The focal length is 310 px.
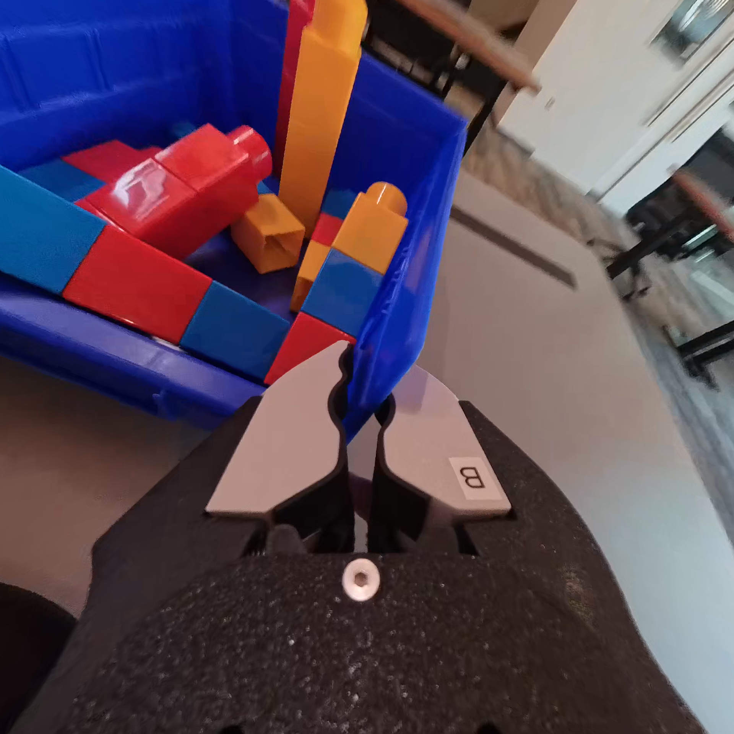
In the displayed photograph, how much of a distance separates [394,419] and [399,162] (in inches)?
10.61

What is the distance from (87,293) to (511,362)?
302 millimetres

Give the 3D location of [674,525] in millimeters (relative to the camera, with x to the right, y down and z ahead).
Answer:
(266, 136, 266)

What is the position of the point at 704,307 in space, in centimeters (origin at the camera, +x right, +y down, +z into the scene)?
(370.0, -65.6, 337.8)

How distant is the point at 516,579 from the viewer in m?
0.051

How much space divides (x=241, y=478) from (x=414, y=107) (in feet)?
0.954

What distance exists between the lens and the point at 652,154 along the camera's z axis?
3560mm

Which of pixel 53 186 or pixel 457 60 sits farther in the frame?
pixel 457 60

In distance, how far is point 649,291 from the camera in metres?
2.913

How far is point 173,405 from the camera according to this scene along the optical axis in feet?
0.368

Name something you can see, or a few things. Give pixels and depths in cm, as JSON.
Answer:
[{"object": "orange-blue-red tower", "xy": [353, 270], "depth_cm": 15.8}]

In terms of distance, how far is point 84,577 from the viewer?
11.5 cm

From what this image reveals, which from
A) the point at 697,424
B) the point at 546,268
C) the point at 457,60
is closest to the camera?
the point at 546,268

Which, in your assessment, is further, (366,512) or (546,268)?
(546,268)

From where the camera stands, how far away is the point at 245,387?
0.115 meters

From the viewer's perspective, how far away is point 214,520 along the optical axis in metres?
0.062

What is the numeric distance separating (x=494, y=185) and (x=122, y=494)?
3.348 meters

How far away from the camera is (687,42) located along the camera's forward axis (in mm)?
2916
